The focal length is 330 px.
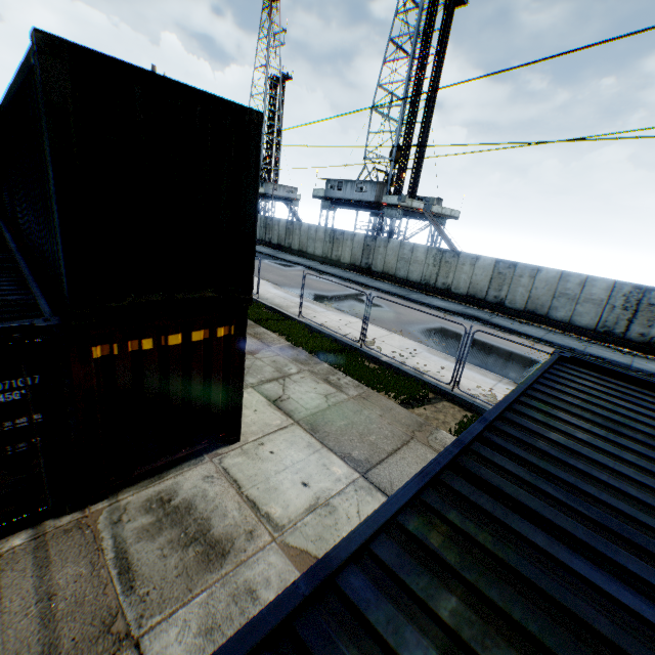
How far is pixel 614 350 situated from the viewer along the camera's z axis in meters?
17.1

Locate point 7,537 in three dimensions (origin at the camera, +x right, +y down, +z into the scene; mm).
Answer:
(-4368, 2872, 4473)

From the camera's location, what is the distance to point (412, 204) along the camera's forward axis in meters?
32.5

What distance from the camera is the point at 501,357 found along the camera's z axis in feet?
47.2

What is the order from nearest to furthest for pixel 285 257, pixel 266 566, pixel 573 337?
pixel 266 566 → pixel 573 337 → pixel 285 257

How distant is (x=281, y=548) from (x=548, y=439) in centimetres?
392

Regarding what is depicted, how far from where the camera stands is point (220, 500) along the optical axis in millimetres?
5465

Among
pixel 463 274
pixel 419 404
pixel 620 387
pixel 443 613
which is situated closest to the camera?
pixel 443 613

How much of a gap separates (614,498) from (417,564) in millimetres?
1922

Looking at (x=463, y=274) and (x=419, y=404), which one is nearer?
(x=419, y=404)

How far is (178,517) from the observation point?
16.7ft

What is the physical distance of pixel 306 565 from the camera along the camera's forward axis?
4.66 meters

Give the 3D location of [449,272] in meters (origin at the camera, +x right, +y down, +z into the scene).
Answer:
(8.76, -3.92, 23.47)

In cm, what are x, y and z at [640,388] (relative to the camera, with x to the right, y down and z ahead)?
(468, 91, 490)

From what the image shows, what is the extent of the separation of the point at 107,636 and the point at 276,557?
2.02 metres

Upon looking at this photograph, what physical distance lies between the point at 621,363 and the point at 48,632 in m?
20.5

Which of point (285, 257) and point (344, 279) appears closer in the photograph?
point (344, 279)

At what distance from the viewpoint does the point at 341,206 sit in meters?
35.8

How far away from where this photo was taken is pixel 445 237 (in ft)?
110

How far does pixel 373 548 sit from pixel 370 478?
4.76 metres

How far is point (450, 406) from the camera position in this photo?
9.75m

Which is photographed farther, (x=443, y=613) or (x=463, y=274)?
(x=463, y=274)

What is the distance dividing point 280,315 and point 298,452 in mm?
9718
